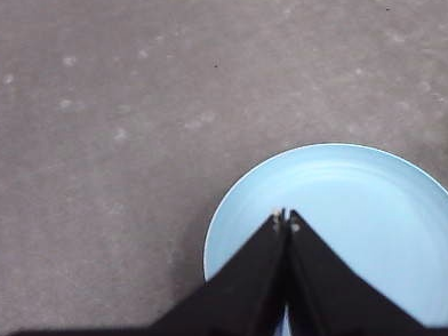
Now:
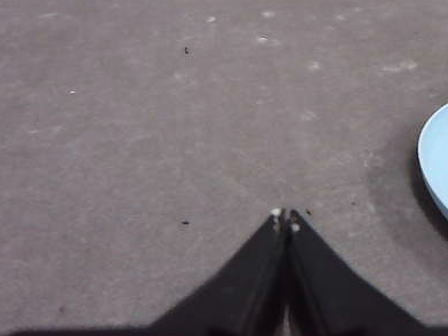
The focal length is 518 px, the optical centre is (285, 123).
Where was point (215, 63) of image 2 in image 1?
[20, 150]
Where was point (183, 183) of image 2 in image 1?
[6, 327]
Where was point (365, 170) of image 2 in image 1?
[169, 268]
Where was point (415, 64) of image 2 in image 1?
[214, 114]
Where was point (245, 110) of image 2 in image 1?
[56, 214]
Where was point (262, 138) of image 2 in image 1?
[75, 249]
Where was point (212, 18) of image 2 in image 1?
[10, 78]
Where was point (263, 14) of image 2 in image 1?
[64, 61]
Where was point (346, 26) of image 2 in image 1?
[150, 68]
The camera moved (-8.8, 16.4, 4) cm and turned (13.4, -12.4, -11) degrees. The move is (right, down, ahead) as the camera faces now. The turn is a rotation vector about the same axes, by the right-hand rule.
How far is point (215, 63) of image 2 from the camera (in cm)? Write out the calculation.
Match in image 1: (20, 150)
Lens distortion: small
With the camera's turn undone = (20, 150) rotated by (-13.4, 12.4, 11) degrees = (132, 229)
Parallax in y = 229 - 63 = 166 px
Pixels from centre = 229 - 123 = 106 px
Depth = (focal length * move down - pixels from centre * move ahead) / parallax = (518 * 16.4 - 106 * 4) / 166 = (8495.2 - 424) / 166 = 8071.2 / 166 = 48.6 cm
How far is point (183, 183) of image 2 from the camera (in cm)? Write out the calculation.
Match in image 1: (6, 327)
Lens distortion: small
With the camera's turn undone = (6, 327) rotated by (-13.4, 12.4, 11) degrees = (71, 403)
Parallax in y = 403 - 183 = 220 px
Pixels from centre = 403 - 123 = 280 px
Depth = (focal length * move down - pixels from centre * move ahead) / parallax = (518 * 16.4 - 280 * 4) / 220 = (8495.2 - 1120) / 220 = 7375.2 / 220 = 33.5 cm
